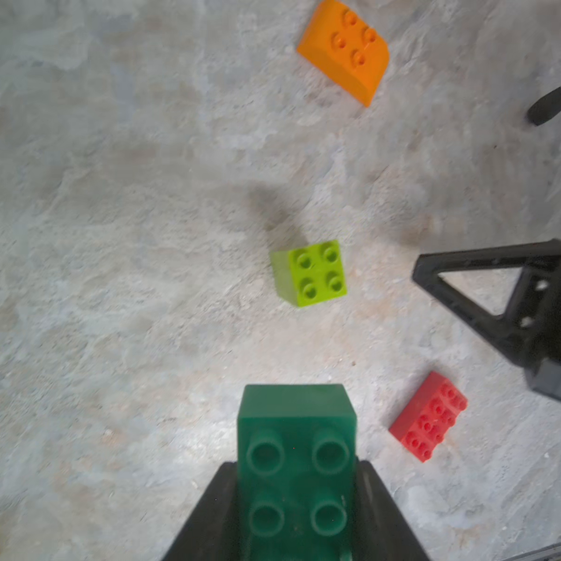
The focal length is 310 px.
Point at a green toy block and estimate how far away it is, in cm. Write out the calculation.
Location: (294, 421)
Opposite edges: (238, 472), (354, 472)
Apparent span = 354 - 238 = 116 px
Actual span: about 2.9 cm
Distance = focal length * actual span / apparent span = 310 * 2.9 / 116 = 7.8 cm
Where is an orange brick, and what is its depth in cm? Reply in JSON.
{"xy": [341, 45], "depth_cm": 20.2}
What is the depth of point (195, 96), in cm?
19.9
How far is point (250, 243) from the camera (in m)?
0.219
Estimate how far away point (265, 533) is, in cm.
7.6
